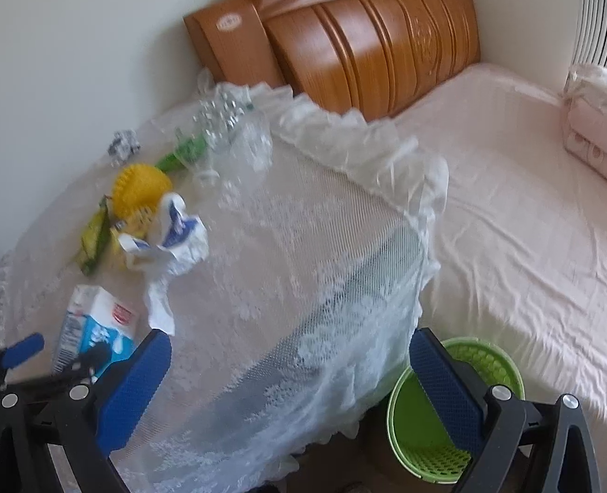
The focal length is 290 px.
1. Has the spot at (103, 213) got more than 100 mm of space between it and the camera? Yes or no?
Yes.
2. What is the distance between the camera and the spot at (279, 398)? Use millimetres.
242 mm.
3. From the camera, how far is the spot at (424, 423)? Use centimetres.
57.2 cm.
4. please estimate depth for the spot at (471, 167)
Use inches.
28.3 in.
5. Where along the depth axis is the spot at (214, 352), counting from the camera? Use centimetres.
22.7 cm.
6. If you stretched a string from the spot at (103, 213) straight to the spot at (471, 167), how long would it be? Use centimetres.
87.6 cm.
